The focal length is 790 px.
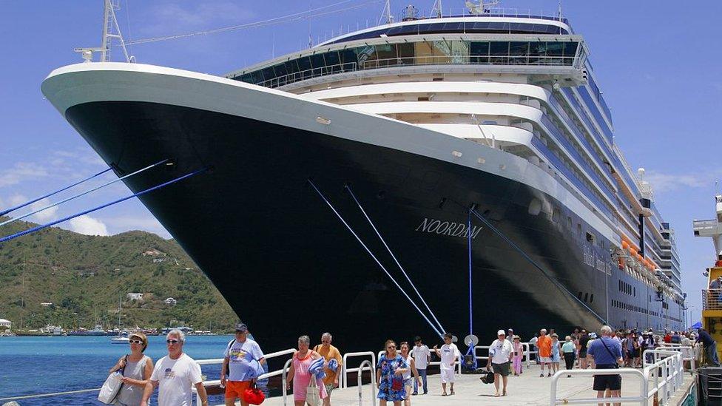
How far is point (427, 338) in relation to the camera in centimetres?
1900

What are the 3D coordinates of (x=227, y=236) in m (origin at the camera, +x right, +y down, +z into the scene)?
(-2.90, 0.72, 17.06)

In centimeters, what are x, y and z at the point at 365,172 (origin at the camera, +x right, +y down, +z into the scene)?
(8, -63, 1639)

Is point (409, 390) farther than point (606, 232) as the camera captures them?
No

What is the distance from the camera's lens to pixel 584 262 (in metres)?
25.8

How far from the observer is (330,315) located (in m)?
18.2

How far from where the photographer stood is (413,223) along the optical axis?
57.0 ft

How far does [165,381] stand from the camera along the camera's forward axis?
689cm

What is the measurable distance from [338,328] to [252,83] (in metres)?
11.2

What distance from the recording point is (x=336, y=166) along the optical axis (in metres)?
16.1

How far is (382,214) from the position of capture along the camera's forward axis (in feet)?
55.8

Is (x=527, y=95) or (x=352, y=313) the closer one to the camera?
(x=352, y=313)

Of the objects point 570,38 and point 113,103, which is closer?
point 113,103

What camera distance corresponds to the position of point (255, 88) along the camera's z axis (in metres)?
15.2

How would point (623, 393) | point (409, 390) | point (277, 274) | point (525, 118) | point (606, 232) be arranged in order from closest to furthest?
point (409, 390)
point (623, 393)
point (277, 274)
point (525, 118)
point (606, 232)

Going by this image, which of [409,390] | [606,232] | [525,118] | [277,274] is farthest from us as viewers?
[606,232]

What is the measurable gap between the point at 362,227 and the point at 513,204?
177 inches

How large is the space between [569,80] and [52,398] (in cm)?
2322

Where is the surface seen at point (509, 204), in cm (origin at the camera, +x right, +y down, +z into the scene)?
(366, 4, 1938)

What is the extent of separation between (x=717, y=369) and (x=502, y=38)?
11.6 metres

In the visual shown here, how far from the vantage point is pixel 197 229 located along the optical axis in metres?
17.3

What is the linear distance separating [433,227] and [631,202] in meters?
33.9

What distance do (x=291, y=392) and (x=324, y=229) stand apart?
4.02 meters
